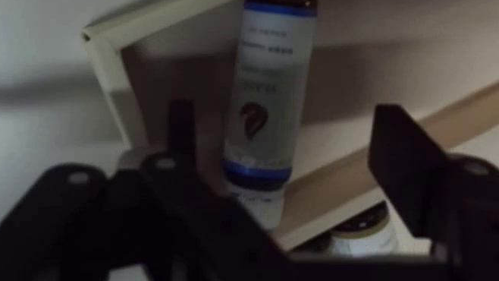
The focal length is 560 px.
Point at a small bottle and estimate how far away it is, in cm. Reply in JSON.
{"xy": [279, 14], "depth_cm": 17.6}
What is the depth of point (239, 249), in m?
0.09
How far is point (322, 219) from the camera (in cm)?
18.6
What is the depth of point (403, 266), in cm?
9.5
